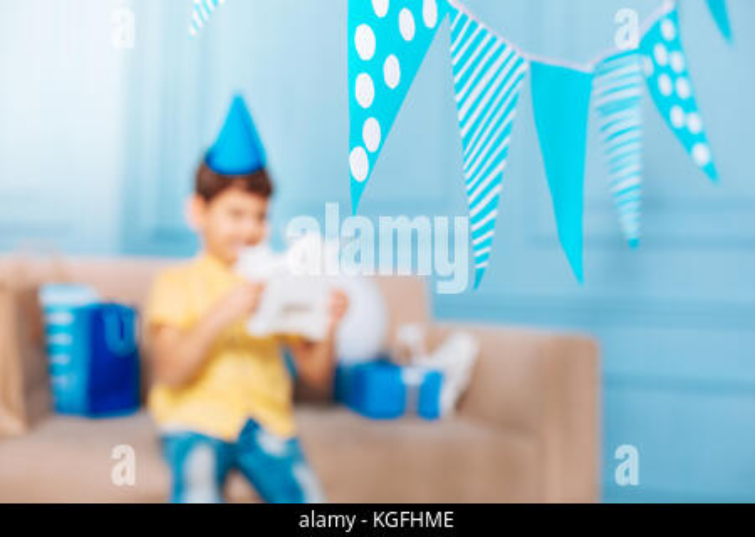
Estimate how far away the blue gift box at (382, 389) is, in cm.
133.2
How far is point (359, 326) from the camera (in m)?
1.394
